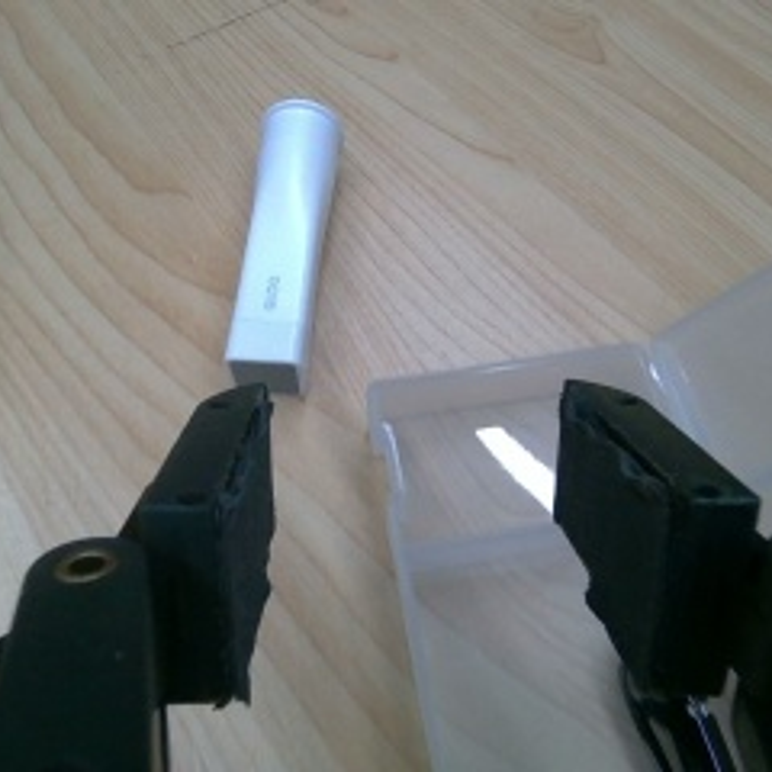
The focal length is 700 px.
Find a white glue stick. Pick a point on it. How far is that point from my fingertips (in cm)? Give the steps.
Where the fingertips would meet: pixel (414, 426), depth ≈ 11.2 cm
White glue stick: pixel (300, 127), depth ≈ 20.6 cm
Forward = object depth - fingertip depth = 20.6 - 11.2 = 9.4 cm
Right of the fingertips ≈ -2.6 cm
Down from the fingertips ≈ -8.3 cm
Total distance = √(forward² + right² + down²) = √(9.4² + (-2.6)² + (-8.3)²) = 12.8 cm
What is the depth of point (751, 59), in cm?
25.8
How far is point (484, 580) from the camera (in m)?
0.167
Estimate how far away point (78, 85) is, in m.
0.252
